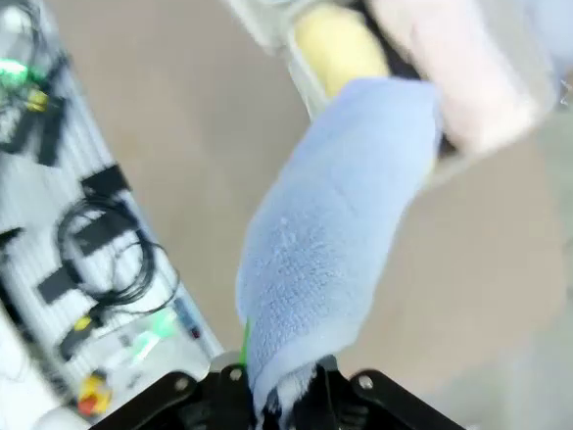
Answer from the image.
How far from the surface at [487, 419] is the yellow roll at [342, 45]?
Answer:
167.5 centimetres
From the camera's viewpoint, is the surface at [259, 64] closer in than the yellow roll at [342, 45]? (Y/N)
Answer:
N
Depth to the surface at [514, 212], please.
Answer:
48.6 centimetres
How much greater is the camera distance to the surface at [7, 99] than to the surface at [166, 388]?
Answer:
48.3 centimetres
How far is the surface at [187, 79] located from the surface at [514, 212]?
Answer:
53.9 centimetres
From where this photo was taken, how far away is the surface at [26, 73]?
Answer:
58.1 centimetres
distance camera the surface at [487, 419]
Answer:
125.0 centimetres
